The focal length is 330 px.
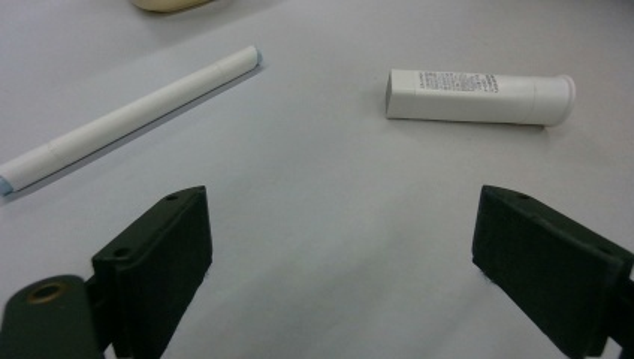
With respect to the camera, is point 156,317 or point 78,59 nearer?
point 156,317

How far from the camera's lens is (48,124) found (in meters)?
0.174

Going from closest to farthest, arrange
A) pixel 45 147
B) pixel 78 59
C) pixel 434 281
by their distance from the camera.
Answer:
pixel 434 281 < pixel 45 147 < pixel 78 59

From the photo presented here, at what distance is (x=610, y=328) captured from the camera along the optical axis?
6.1cm

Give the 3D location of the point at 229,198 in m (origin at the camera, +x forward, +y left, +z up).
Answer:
(0.150, 0.040, -0.008)

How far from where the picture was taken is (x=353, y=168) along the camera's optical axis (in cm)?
16.2

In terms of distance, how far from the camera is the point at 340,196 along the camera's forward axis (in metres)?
0.152

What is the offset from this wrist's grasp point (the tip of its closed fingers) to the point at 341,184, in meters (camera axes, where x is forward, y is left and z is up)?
(0.043, -0.002, 0.005)

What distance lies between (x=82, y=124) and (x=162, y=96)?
0.045 m

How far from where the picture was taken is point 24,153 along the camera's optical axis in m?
0.163

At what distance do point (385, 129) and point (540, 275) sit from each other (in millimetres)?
117

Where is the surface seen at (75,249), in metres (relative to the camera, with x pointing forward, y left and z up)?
(0.134, 0.101, -0.029)

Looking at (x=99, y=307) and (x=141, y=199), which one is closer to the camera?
(x=99, y=307)

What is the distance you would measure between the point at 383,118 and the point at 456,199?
0.196 feet

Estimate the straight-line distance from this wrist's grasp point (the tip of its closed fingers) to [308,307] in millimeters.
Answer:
44

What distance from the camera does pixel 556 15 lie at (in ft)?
0.823

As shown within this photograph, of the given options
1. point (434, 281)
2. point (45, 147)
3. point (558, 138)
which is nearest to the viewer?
point (434, 281)

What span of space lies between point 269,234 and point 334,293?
0.122ft

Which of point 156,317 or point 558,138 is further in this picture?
point 558,138

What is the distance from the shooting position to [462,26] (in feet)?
0.788

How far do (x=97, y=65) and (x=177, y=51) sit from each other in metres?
0.049

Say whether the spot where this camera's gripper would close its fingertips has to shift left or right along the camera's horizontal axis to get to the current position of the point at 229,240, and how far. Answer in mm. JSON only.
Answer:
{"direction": "left", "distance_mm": 47}

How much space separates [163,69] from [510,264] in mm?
209

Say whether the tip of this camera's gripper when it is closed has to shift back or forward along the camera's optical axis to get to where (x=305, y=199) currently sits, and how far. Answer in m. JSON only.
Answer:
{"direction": "forward", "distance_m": 0.037}

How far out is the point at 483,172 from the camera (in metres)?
0.162

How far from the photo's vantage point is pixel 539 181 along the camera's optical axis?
0.159 metres

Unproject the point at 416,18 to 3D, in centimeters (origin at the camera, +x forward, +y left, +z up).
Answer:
(24.4, -7.5, 12.2)
